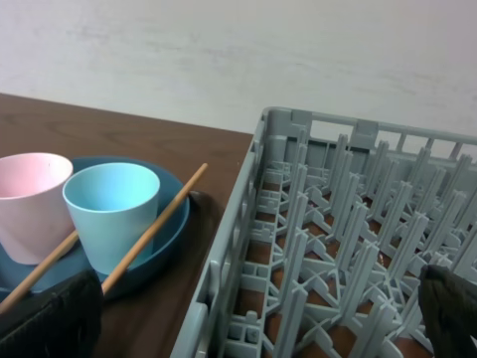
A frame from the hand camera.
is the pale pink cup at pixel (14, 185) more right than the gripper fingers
Nope.
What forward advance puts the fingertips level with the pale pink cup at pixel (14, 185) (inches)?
Around 7.3 in.
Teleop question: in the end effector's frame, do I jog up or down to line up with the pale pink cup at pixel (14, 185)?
Down.
